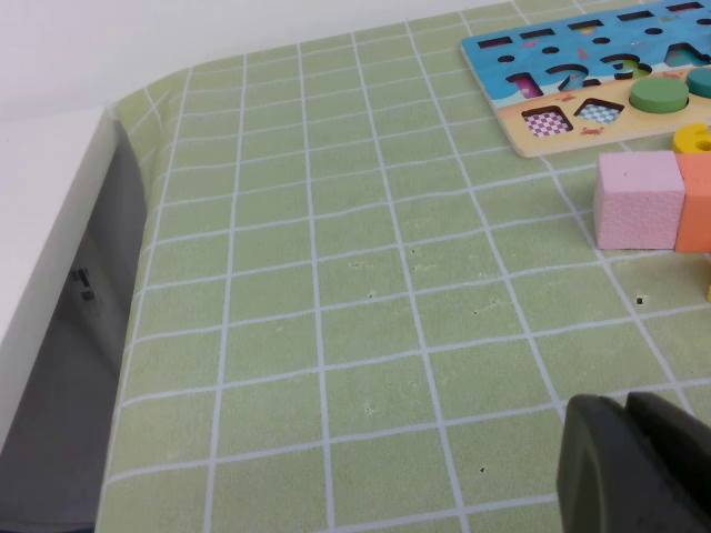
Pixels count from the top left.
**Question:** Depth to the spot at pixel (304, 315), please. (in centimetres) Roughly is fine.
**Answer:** ~34 cm

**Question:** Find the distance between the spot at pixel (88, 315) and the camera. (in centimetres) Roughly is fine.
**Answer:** ~66 cm

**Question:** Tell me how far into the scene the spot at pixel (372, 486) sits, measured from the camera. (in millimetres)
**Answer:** ~261 mm

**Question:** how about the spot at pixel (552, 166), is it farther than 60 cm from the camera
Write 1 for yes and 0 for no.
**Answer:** 0

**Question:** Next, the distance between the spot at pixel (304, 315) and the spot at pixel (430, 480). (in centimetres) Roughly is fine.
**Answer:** ~11 cm

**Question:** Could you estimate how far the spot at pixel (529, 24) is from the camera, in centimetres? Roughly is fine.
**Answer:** ~58 cm

